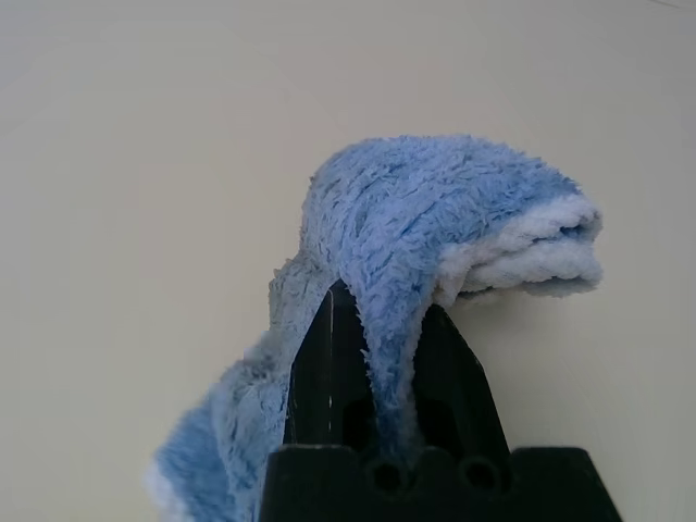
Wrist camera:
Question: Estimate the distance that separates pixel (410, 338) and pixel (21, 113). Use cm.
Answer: 23.2

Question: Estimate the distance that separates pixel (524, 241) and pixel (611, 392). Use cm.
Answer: 11.0

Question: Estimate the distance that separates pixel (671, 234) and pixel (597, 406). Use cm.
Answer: 9.9

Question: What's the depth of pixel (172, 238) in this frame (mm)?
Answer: 187

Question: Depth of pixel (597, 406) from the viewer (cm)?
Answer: 16.8

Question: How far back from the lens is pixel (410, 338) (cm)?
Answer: 9.1

